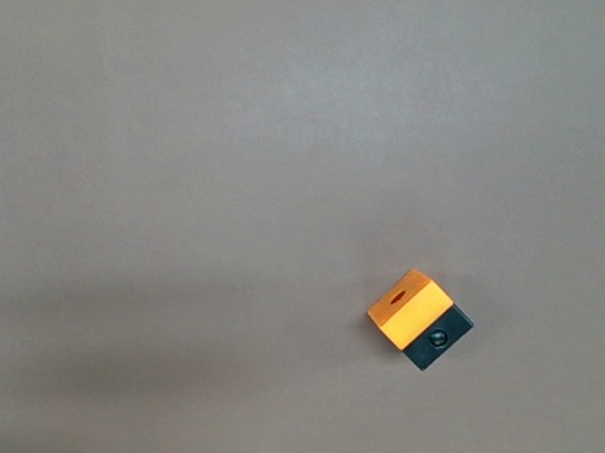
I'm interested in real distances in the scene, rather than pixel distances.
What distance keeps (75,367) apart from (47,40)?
36.4 centimetres

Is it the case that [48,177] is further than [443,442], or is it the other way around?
[443,442]

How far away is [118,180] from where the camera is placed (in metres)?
0.644

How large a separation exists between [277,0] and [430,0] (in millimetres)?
159

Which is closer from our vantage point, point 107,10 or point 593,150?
point 107,10

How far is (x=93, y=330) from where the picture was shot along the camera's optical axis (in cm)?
65.6

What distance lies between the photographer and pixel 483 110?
26.28 inches

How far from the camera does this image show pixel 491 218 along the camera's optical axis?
679 millimetres

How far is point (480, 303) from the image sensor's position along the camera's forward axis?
687mm

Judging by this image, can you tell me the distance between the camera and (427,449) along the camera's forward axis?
0.700m

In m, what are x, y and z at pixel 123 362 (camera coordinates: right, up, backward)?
(-0.206, -0.156, -0.663)

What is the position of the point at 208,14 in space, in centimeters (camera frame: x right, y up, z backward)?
(-10.1, 22.3, -63.6)

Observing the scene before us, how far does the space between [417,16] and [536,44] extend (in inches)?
5.03

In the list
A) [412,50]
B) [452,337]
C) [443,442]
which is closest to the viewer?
[452,337]

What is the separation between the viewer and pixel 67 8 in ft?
2.046

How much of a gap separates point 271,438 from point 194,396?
10.3 centimetres

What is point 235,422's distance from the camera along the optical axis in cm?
67.9

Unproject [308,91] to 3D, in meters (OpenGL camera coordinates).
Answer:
(0.005, 0.142, -0.651)

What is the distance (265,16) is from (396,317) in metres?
0.341

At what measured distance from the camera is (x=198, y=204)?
65.3 cm

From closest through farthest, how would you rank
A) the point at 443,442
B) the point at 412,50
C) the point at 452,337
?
the point at 452,337 → the point at 412,50 → the point at 443,442

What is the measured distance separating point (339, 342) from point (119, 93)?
366 mm
